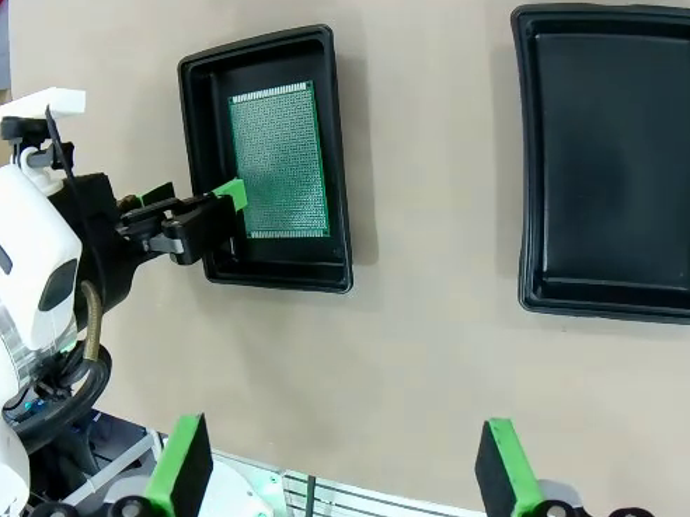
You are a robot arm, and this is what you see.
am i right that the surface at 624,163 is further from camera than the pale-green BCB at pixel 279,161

No

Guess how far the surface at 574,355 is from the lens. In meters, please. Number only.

0.33

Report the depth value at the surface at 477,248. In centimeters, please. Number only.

34

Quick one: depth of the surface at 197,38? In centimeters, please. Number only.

39

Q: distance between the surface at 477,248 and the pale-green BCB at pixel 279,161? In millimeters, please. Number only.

166

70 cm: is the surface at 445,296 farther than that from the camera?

No

